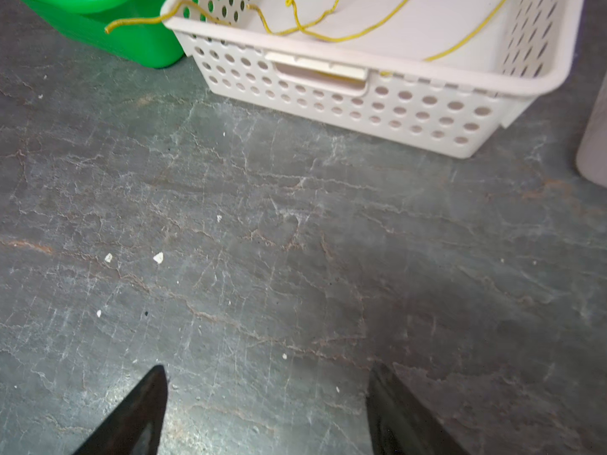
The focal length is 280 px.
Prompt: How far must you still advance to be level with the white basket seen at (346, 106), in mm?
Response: 168 mm

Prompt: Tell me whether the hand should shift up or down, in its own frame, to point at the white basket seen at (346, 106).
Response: up

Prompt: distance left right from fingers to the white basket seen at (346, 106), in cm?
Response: right 6.1 cm

